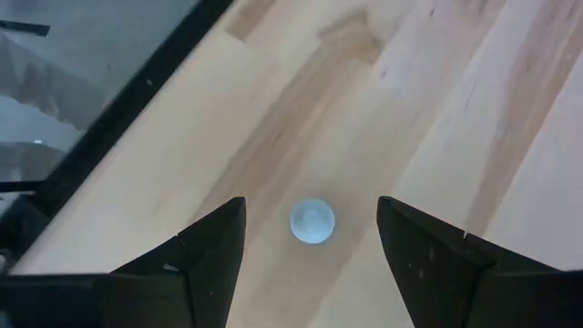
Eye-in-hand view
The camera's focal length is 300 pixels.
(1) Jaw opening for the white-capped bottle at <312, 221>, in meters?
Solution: About 0.018 m.
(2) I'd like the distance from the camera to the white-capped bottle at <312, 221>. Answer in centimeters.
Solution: About 11.1 cm.
